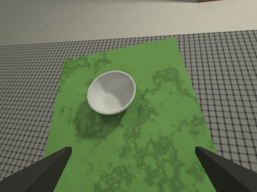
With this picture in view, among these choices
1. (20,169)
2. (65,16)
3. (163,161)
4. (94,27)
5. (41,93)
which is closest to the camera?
(163,161)

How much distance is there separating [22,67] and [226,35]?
1.713ft

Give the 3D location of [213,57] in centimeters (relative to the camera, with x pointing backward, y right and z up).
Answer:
(-29.3, 17.4, 7.9)

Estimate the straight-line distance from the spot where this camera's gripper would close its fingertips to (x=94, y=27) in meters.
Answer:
1.712

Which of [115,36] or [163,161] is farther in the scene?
[115,36]

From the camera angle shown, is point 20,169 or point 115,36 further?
point 115,36

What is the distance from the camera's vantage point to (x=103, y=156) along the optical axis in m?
0.238

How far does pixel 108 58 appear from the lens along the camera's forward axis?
0.348m

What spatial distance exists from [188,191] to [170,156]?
1.91 inches

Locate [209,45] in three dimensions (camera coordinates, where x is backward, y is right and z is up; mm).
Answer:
(-310, 177, 111)

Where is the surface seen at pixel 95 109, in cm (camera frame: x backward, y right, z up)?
(-25.0, -5.9, -2.3)

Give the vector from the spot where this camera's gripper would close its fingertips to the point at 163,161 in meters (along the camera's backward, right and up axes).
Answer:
(-0.111, 0.051, -0.060)

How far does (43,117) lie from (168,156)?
0.842ft

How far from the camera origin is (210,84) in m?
0.265

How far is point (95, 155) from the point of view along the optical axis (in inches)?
9.48

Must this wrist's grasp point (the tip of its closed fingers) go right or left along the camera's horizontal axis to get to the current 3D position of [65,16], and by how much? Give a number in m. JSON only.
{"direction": "left", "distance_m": 0.803}

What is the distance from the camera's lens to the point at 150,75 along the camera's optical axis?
30.0 cm

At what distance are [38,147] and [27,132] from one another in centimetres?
4.7

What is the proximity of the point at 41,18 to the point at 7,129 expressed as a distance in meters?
2.124

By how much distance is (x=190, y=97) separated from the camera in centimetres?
26.0

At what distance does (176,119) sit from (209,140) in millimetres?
58

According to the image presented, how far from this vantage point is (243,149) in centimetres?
20.6

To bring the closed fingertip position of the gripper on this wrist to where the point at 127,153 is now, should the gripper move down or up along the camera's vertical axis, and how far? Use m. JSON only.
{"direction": "down", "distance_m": 0.054}

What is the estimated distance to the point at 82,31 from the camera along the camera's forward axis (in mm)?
1574

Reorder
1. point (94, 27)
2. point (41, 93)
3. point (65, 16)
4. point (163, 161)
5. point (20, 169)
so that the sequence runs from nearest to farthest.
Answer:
1. point (163, 161)
2. point (20, 169)
3. point (41, 93)
4. point (94, 27)
5. point (65, 16)

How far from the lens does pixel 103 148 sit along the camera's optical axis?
24.4 centimetres

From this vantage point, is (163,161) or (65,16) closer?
(163,161)
